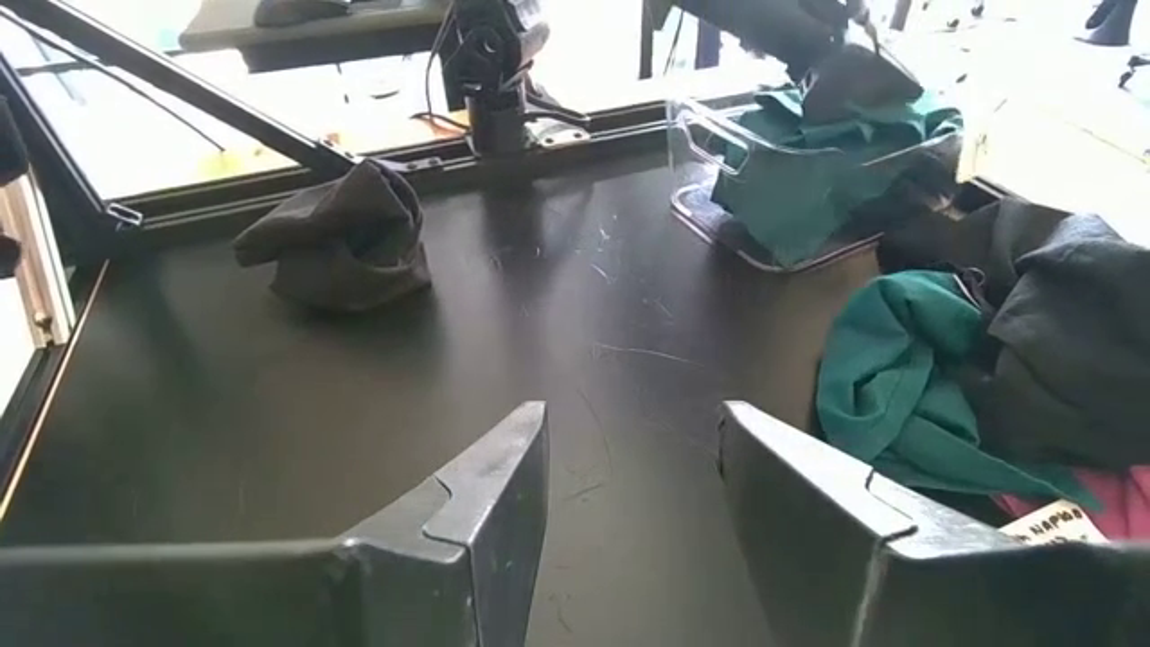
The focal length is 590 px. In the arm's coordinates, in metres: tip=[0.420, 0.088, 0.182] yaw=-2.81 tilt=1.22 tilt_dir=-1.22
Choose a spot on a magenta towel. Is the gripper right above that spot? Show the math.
Magenta towel: pixel (1120, 491)
Spot straight below the gripper: below the image
Error right in the image ≈ 0.239 m
Error up in the image ≈ 0.089 m
Image right, in the arm's axes = (cos(yaw), sin(yaw)) = (cos(-2.81), sin(-2.81)) = (-0.946, -0.326)
Image up, in the arm's axes = (-sin(yaw), cos(yaw)) = (0.326, -0.946)
Move = error right × image right + error up × image up = 0.239 × (-0.946, -0.326) + 0.089 × (0.326, -0.946) = (-0.197, -0.162) m
Target = tip + move = (0.420, 0.088) + (-0.197, -0.162) = (0.223, -0.074) m
Length of the move = √((-0.197)² + (-0.162)²) = 0.255 m
Lined up (within 0.02 m)? 0.255 ≥ 0.02, so no
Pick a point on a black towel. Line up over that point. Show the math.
Black towel: pixel (336, 236)
Spot straight below the gripper: below the image
Error right in the image ≈ -0.184 m
Error up in the image ≈ 0.261 m
Image right, in the arm's axes = (cos(yaw), sin(yaw)) = (cos(-2.81), sin(-2.81)) = (-0.946, -0.326)
Image up, in the arm's axes = (-sin(yaw), cos(yaw)) = (0.326, -0.946)
Move = error right × image right + error up × image up = -0.184 × (-0.946, -0.326) + 0.261 × (0.326, -0.946) = (0.259, -0.187) m
Target = tip + move = (0.420, 0.088) + (0.259, -0.187) = (0.679, -0.099) m
Length of the move = √(0.259² + (-0.187)²) = 0.319 m
Already lined up (within 0.02 m)? 0.319 ≥ 0.02, so no
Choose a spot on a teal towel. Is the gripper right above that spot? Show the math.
Teal towel: pixel (895, 416)
Spot straight below the gripper: below the image
Error right in the image ≈ 0.143 m
Error up in the image ≈ 0.129 m
Image right, in the arm's axes = (cos(yaw), sin(yaw)) = (cos(-2.81), sin(-2.81)) = (-0.946, -0.326)
Image up, in the arm's axes = (-sin(yaw), cos(yaw)) = (0.326, -0.946)
Move = error right × image right + error up × image up = 0.143 × (-0.946, -0.326) + 0.129 × (0.326, -0.946) = (-0.093, -0.169) m
Target = tip + move = (0.420, 0.088) + (-0.093, -0.169) = (0.327, -0.081) m
Length of the move = √((-0.093)² + (-0.169)²) = 0.193 m
Lined up (within 0.02 m)? 0.193 ≥ 0.02, so no
